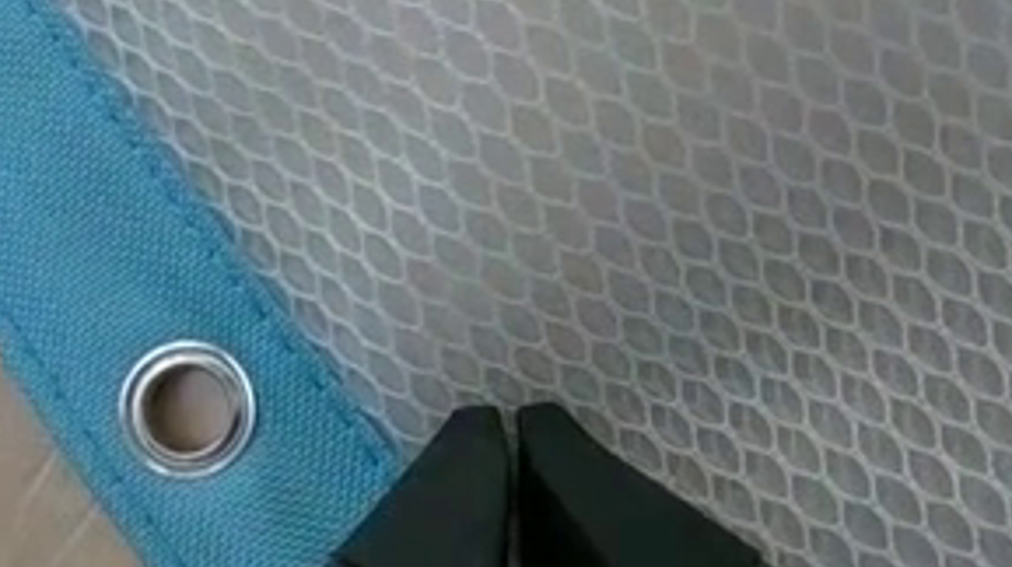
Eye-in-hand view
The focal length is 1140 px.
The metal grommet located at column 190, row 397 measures 0.5in across.
